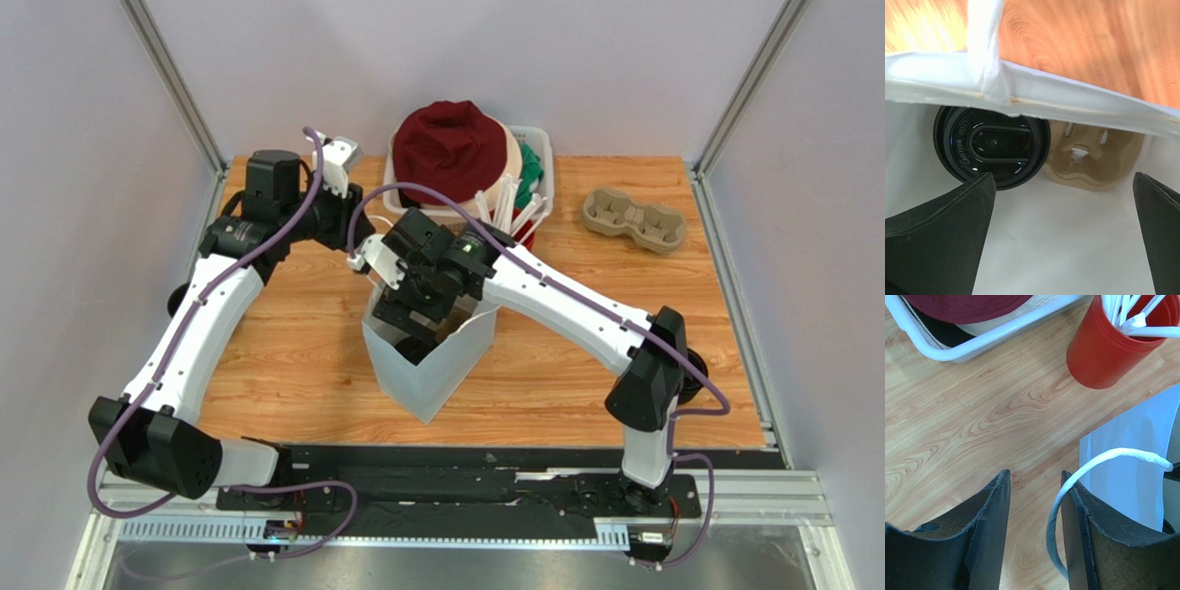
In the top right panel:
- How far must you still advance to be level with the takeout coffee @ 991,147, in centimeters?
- Roughly 4.4 centimetres ahead of the tips.
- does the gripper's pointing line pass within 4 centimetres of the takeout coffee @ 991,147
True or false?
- False.
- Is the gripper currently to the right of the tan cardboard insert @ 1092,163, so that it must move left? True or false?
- False.
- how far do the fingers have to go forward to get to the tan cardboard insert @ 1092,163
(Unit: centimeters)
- The tan cardboard insert @ 1092,163 is 11.3 centimetres ahead.
